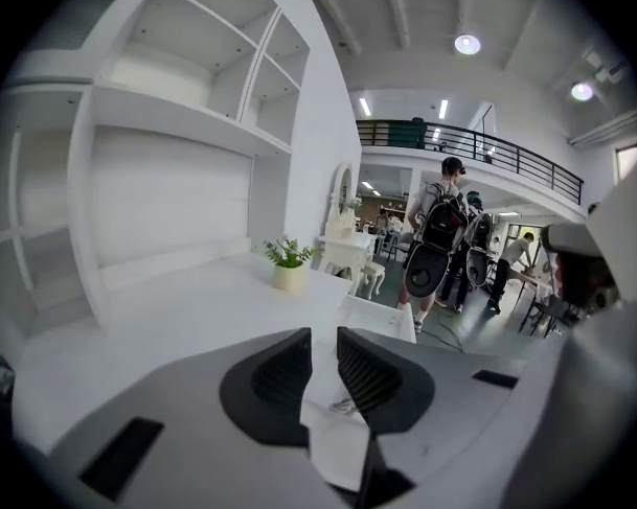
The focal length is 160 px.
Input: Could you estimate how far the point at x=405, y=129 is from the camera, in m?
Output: 3.095
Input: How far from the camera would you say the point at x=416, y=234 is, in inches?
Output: 43.9
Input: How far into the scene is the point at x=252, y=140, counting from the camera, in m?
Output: 0.490
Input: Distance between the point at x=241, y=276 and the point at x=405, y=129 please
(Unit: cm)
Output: 487.2
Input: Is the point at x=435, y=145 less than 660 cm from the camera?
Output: yes
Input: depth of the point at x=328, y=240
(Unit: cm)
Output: 146.6
